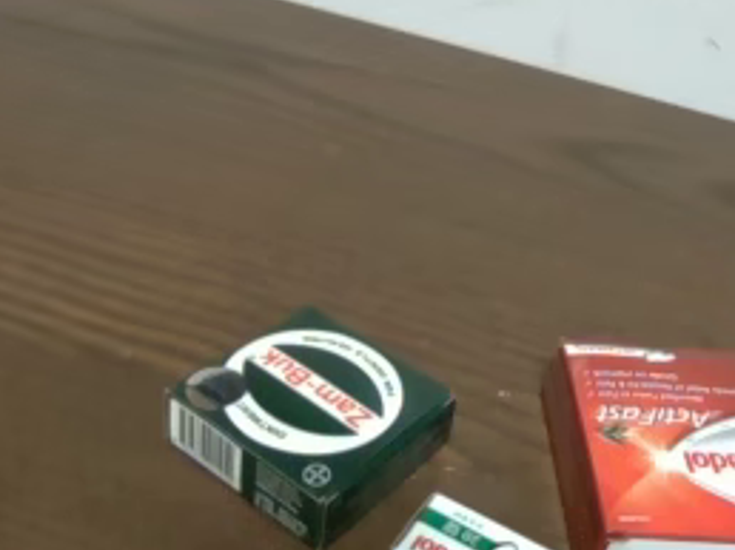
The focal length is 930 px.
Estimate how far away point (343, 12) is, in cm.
59.4
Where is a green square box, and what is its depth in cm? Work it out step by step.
Pixel: (309, 420)
Edges: (231, 356), (397, 482)
Size in pixels = √((397 - 231)² + (482 - 356)²) = 208 px
Physical size ≈ 6.5 cm
Depth = focal length · physical size / size in pixels = 930 · 6.5 / 208 = 29.1 cm
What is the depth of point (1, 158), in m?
0.403
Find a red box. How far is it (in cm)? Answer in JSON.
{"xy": [682, 491], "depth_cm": 28.2}
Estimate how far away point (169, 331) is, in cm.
33.7
